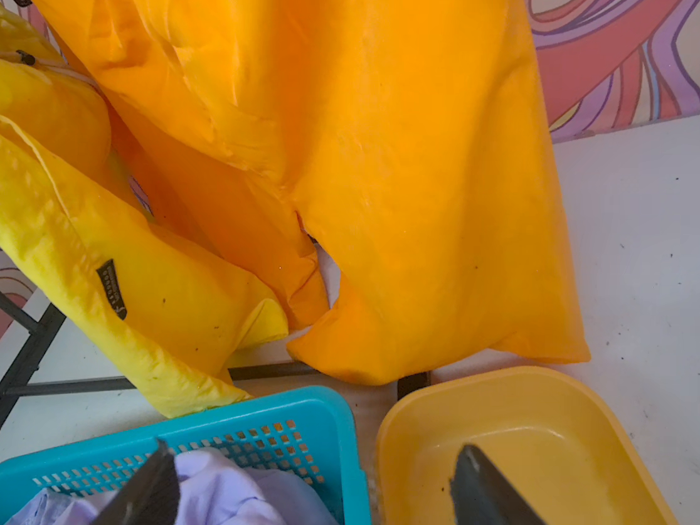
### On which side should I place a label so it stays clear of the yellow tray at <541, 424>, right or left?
left

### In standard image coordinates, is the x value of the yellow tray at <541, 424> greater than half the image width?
yes

